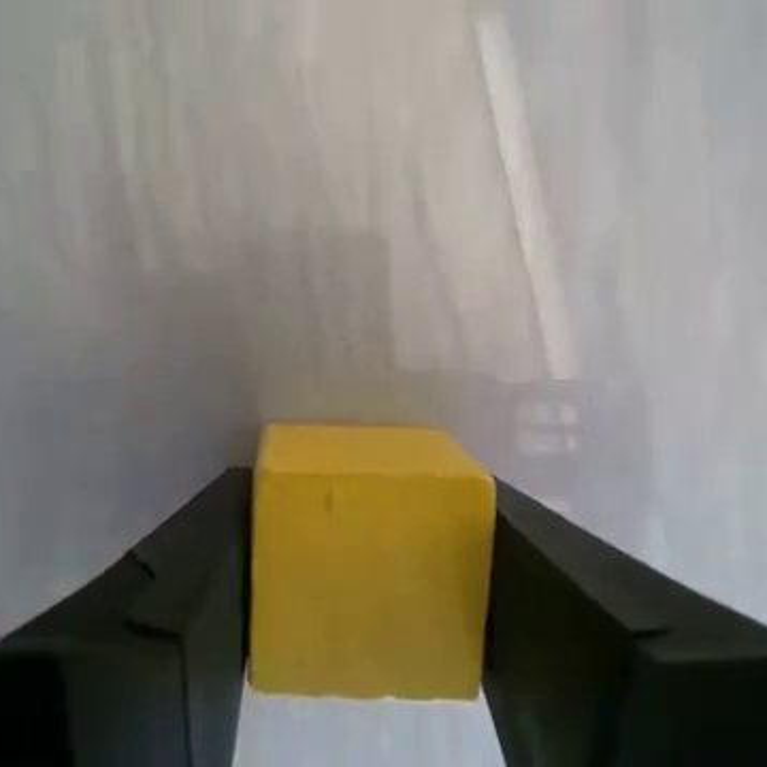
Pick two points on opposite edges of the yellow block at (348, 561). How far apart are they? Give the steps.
Actual size ≈ 2.9 cm
Edges: (252, 558), (488, 566)
Apparent size = sqrt((488 - 252)^2 + (566 - 558)^2) = 236 px
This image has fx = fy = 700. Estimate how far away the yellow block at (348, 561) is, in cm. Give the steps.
Depth = focal length * actual size / apparent size = 700 * 2.9 / 236 = 8.6 cm
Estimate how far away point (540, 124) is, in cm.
11.0
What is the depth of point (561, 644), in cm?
7.3
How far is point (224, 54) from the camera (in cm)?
11.0
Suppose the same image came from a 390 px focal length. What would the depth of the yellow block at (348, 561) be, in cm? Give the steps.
Depth = focal length * actual size / apparent size = 390 * 2.9 / 236 = 4.8 cm
